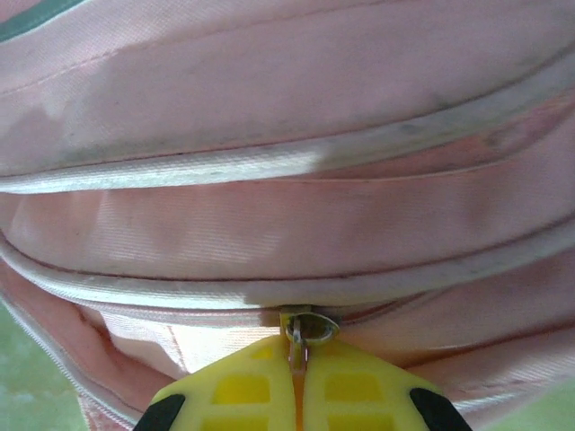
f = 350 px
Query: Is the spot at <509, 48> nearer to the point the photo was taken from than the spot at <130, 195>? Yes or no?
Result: yes
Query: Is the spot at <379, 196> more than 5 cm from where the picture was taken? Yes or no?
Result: yes
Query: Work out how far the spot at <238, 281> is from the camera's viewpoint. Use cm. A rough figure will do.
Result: 9 cm
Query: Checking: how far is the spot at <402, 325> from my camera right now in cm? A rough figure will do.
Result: 10 cm
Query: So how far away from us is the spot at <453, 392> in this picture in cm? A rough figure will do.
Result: 9 cm
